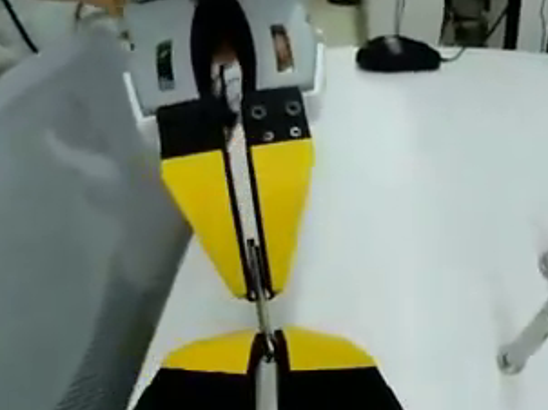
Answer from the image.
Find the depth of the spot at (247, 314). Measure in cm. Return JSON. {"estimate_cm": 22}
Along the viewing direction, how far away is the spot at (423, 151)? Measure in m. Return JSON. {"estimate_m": 0.31}
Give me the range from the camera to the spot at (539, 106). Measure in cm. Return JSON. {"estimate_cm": 35}
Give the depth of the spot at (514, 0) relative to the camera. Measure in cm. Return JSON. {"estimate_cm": 62}
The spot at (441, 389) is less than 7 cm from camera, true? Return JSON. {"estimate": false}
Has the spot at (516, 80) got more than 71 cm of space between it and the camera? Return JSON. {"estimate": false}
